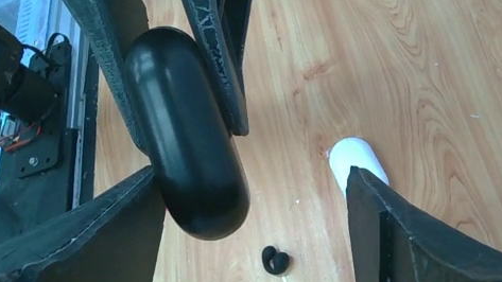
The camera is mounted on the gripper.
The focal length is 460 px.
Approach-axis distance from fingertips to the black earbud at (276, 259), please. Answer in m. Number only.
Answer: 0.082
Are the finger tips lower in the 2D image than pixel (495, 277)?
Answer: no
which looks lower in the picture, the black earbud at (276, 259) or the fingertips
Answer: the black earbud at (276, 259)
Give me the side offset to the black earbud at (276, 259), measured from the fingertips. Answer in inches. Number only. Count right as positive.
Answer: 0.4
